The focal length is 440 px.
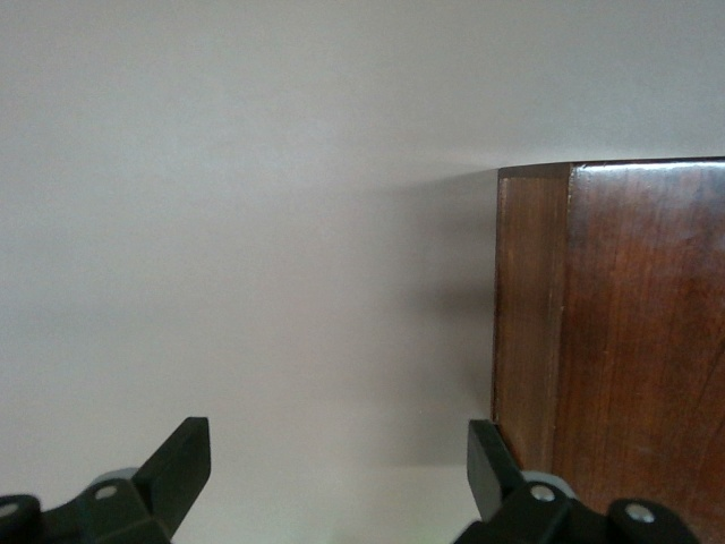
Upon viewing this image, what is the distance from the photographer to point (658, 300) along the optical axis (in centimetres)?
34.8

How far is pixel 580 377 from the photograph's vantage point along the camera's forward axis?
1.195 feet

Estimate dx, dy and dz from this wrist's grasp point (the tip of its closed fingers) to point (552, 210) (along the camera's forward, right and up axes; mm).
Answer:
(206, 168, 119)

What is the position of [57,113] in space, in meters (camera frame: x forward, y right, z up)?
(0.545, -0.387, 0.204)

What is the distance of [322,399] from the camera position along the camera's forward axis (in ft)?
2.01

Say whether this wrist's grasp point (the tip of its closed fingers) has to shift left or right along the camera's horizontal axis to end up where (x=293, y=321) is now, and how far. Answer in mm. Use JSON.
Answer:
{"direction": "left", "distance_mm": 86}

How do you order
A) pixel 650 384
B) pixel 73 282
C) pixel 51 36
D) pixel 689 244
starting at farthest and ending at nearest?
pixel 73 282 → pixel 51 36 → pixel 650 384 → pixel 689 244

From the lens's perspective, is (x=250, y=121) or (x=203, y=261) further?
(x=203, y=261)

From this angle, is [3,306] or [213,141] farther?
[3,306]

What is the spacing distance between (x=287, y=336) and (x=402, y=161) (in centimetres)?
27.4

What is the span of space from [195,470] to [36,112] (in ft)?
1.98

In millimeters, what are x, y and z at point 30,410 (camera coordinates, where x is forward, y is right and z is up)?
(632, -488, -195)

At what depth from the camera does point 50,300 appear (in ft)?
1.96

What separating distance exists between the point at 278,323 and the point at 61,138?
360 millimetres

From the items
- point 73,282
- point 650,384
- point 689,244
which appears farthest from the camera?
point 73,282

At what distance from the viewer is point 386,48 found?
1.689ft

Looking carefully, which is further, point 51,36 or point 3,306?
point 3,306

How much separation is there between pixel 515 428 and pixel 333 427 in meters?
0.25

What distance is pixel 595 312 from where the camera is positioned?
1.153 feet

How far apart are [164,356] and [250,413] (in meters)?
0.14

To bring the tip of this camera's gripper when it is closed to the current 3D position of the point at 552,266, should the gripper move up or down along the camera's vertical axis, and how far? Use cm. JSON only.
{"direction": "up", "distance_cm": 7.1}

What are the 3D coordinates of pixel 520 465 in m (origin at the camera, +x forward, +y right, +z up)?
(0.477, 0.169, -0.206)

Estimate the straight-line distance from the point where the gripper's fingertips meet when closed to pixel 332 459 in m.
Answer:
0.51

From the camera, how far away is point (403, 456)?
0.63 meters

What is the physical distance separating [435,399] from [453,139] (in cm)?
34.4

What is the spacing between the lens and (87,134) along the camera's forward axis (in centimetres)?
54.8

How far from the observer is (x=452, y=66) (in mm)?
516
